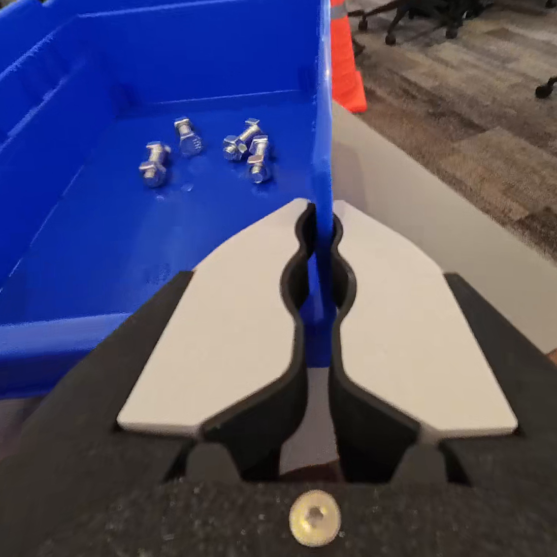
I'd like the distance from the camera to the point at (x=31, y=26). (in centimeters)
roughly 28 cm

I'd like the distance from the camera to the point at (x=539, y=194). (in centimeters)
roughly 131 cm

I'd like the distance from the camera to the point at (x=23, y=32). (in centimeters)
roughly 27 cm

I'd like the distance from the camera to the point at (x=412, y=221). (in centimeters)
roughly 27 cm

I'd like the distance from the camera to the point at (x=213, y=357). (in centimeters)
roughly 8 cm

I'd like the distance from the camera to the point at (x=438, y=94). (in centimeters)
roughly 191 cm

